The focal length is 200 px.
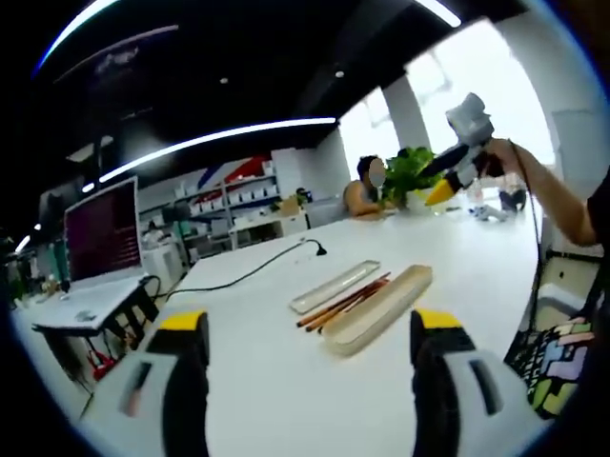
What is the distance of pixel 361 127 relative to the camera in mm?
3539

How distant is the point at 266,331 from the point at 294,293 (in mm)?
137

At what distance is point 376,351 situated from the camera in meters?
0.20

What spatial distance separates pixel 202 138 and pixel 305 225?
8.323 ft

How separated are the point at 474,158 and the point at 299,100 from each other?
355.4cm

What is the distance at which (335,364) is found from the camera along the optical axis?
194 millimetres

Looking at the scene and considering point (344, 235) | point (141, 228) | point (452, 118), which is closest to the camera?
point (452, 118)

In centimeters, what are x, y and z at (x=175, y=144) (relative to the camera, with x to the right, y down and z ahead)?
(-255.3, -155.8, 291.5)

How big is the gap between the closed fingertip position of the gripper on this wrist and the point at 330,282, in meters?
0.32

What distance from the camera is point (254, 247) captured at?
1.08 meters

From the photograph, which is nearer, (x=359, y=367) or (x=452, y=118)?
(x=359, y=367)

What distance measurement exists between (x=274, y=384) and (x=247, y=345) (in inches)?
3.91

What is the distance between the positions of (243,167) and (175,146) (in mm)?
2109

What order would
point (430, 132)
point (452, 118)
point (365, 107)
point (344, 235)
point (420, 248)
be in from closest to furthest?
point (452, 118) < point (420, 248) < point (344, 235) < point (430, 132) < point (365, 107)

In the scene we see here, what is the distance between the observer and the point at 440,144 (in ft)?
6.87

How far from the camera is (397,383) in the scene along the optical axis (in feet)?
0.46

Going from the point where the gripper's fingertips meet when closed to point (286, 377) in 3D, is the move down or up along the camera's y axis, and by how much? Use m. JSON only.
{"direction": "down", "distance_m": 0.127}

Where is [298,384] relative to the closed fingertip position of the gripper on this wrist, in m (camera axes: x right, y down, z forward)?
(-0.011, 0.125, 0.047)

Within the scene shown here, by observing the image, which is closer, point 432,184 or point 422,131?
point 432,184

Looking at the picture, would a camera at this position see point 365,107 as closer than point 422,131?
No

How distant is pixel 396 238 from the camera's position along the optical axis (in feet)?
2.11

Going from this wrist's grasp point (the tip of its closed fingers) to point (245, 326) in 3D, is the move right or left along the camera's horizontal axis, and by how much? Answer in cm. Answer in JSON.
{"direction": "left", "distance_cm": 11.4}

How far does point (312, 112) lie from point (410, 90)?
6.984ft

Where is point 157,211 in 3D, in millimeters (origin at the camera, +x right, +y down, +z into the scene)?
(-3833, -366, 3926)

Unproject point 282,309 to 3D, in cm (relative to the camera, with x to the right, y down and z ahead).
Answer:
(-5.3, 15.9, 35.5)

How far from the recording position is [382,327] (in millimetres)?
234

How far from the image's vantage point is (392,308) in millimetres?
246
